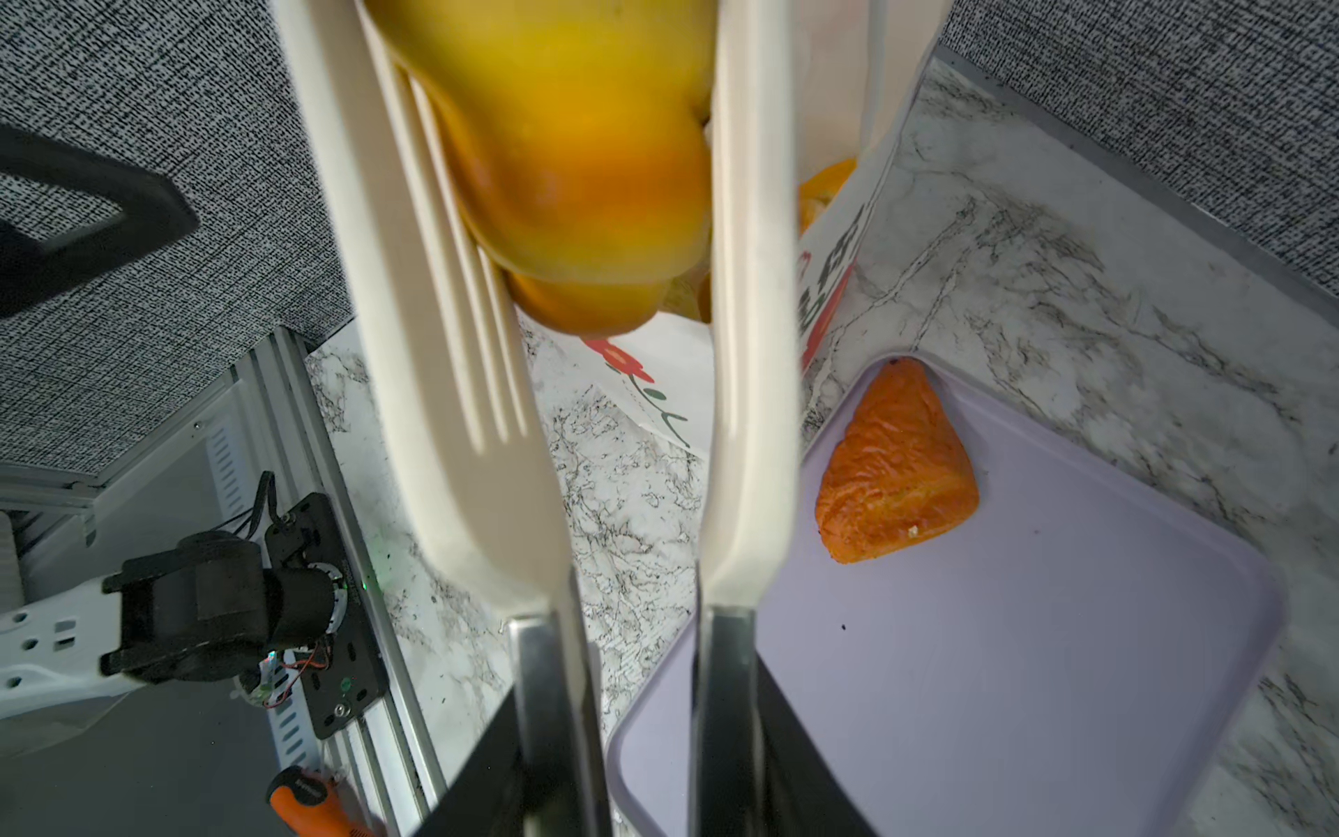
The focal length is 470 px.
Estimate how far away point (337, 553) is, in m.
0.442
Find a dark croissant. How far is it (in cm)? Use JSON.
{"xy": [897, 472], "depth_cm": 31.1}
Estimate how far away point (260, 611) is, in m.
0.339
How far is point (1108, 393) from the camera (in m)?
0.335
